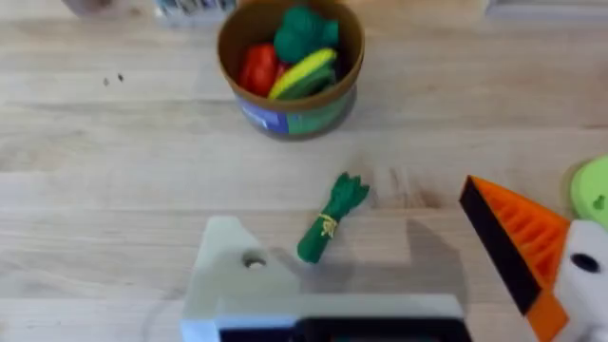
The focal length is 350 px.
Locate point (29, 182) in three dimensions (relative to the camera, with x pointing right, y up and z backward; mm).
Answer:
(-310, -10, -395)

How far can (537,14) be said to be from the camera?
0.43m

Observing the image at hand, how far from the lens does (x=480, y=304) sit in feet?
1.05

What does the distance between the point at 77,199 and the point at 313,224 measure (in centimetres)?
26.3

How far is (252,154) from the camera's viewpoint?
390 mm

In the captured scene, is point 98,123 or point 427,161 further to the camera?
point 98,123

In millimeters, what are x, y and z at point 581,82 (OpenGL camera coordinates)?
(321, 106, -396)

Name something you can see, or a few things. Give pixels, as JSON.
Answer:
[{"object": "holder", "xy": [242, 275]}]

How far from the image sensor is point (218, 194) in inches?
14.78

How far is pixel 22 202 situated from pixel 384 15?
0.49 metres

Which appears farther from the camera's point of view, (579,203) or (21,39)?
(21,39)

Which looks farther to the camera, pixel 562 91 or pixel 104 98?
pixel 104 98

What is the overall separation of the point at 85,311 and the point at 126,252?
0.216ft

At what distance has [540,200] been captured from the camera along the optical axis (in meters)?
0.35

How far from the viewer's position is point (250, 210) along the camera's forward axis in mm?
367

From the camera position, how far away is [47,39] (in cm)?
47.1

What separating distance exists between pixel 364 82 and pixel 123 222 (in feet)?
1.03

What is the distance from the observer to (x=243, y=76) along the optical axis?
366 millimetres
